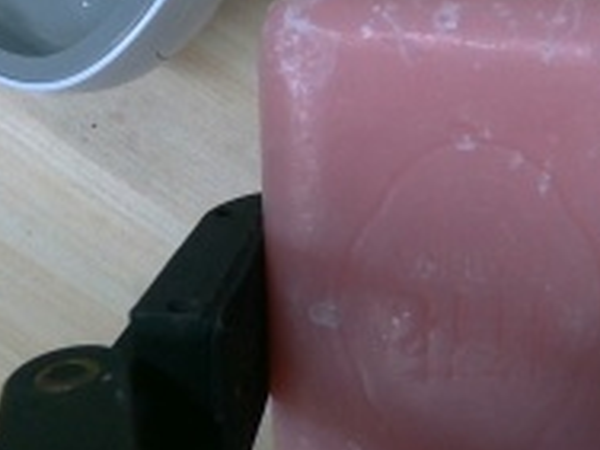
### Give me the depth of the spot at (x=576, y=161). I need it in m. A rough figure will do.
0.07 metres

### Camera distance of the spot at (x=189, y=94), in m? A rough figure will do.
0.20 metres

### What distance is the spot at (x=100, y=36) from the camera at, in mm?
143 millimetres

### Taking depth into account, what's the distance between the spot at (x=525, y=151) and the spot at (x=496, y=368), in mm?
25 millimetres

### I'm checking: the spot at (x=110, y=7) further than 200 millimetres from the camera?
Nope

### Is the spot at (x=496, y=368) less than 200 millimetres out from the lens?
Yep

